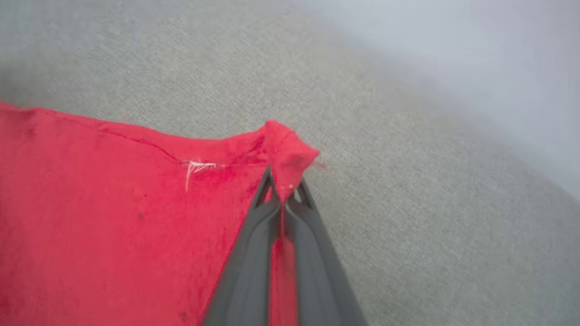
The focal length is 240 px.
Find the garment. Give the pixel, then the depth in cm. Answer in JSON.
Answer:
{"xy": [89, 219], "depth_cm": 15.4}

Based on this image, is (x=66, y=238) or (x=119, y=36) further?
(x=119, y=36)

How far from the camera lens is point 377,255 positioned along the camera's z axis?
0.190 metres

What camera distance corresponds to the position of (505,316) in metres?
0.192

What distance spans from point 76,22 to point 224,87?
177 millimetres

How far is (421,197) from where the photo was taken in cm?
21.5

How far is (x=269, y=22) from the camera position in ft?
0.894

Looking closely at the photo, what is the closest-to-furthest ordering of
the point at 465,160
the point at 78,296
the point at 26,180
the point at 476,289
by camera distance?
1. the point at 78,296
2. the point at 26,180
3. the point at 476,289
4. the point at 465,160

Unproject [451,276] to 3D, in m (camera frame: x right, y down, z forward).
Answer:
(0.129, 0.091, 0.195)

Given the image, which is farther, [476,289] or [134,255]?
[476,289]

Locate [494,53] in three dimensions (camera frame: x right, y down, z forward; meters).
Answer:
(0.269, -0.144, 0.311)

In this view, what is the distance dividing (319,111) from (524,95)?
1.020ft

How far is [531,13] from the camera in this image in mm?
260

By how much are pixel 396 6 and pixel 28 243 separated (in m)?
0.472

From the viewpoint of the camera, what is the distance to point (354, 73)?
26.3 centimetres

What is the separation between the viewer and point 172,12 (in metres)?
0.251

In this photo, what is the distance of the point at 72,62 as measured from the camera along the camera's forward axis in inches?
8.24

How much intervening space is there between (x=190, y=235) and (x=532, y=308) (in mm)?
283
